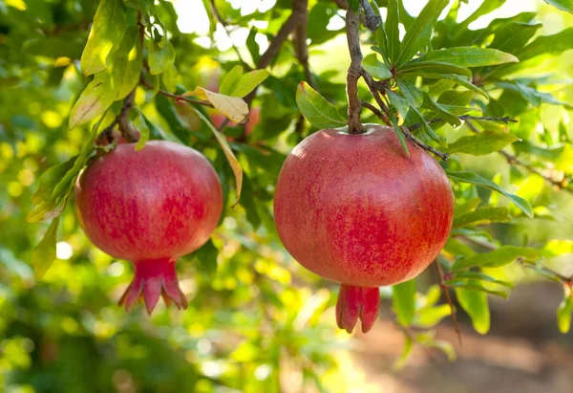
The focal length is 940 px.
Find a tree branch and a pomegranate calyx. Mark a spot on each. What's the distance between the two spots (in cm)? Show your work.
Tree branch: pixel (353, 73), depth ≈ 45.8 cm
Pomegranate calyx: pixel (154, 285), depth ≈ 58.8 cm
Offset across the image ≈ 16.4 cm
Depth offset = 58.8 − 45.8 = 13.0 cm
Straight-line distance = √(offset across the image² + depth offset²) = √(16.4² + 13.0²) = 20.9 cm
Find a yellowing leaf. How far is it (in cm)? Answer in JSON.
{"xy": [226, 153], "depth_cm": 50.4}
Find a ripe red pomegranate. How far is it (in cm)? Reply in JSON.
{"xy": [362, 213], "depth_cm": 46.7}
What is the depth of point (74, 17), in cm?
75.3
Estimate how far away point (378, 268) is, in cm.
48.1
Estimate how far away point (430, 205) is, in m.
0.480
